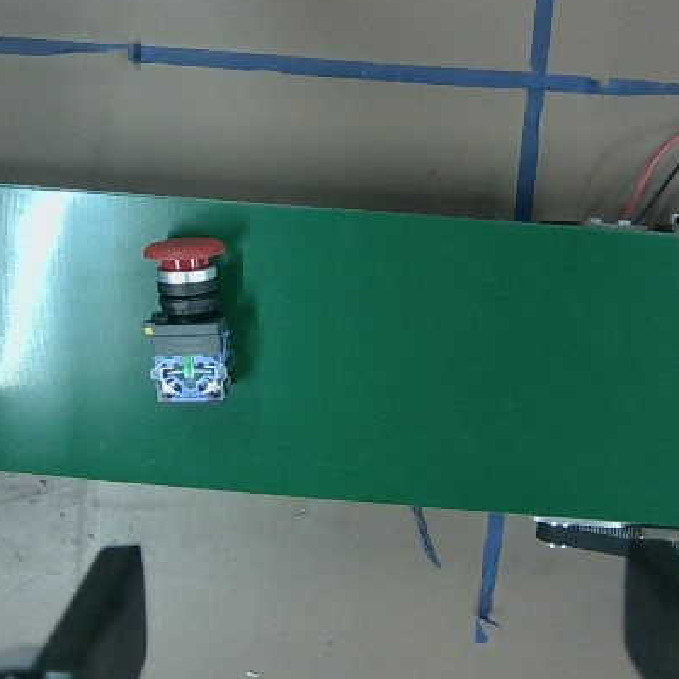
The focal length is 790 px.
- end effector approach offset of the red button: 22.5 cm
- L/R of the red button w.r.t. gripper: left
